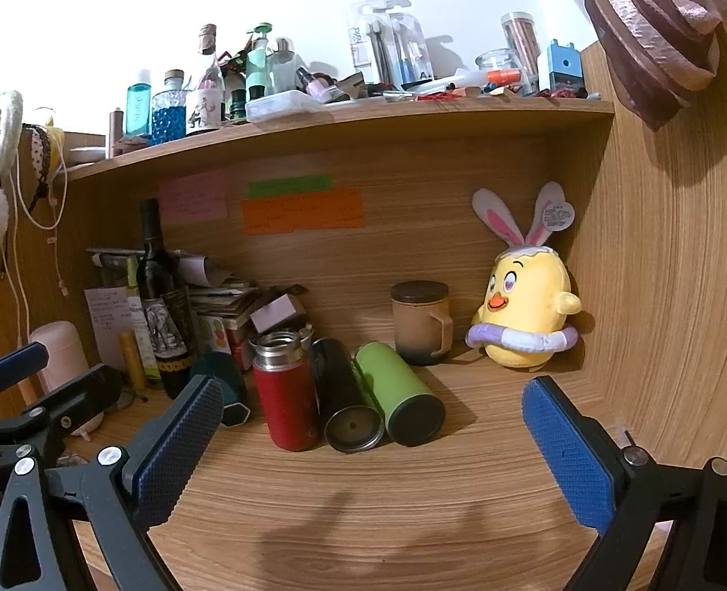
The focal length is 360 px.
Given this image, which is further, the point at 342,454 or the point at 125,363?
the point at 125,363

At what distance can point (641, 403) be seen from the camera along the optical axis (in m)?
0.292

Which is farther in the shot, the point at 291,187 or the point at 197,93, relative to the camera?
the point at 291,187

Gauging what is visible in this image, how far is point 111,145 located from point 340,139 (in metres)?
0.335

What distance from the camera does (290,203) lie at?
57.7 cm

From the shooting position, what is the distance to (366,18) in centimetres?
43.1

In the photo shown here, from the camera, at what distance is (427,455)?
34.9cm

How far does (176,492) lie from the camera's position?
74mm

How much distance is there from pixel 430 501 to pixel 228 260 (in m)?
0.516

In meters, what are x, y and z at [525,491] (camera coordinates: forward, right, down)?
(0.272, 0.149, 0.185)

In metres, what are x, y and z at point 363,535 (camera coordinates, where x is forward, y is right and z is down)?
(0.253, -0.001, 0.204)

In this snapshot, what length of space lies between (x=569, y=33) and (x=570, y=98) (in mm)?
251

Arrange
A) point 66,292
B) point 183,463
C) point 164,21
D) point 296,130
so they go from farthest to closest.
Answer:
1. point 164,21
2. point 66,292
3. point 296,130
4. point 183,463

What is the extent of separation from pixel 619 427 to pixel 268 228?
0.601 meters

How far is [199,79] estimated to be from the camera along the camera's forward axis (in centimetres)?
36.1

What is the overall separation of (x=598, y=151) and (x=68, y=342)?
2.378 feet

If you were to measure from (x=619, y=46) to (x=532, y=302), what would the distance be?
33.7 cm

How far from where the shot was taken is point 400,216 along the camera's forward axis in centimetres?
56.9

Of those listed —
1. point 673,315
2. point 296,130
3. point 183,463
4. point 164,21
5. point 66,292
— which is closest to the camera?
point 183,463

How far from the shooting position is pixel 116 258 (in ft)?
1.546

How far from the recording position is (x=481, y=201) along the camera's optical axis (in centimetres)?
53.1

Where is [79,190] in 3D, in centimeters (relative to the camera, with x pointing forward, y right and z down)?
(44.1, -48.2, -17.0)
